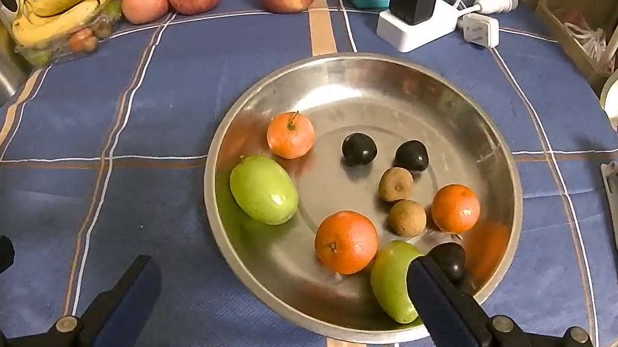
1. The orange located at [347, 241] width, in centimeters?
4 centimeters
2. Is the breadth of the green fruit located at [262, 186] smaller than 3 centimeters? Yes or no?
No
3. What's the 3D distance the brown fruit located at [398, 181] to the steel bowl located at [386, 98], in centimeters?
10 centimeters
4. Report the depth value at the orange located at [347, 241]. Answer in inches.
7 inches
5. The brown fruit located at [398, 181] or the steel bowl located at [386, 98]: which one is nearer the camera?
The brown fruit
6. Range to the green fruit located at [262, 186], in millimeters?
201 millimeters
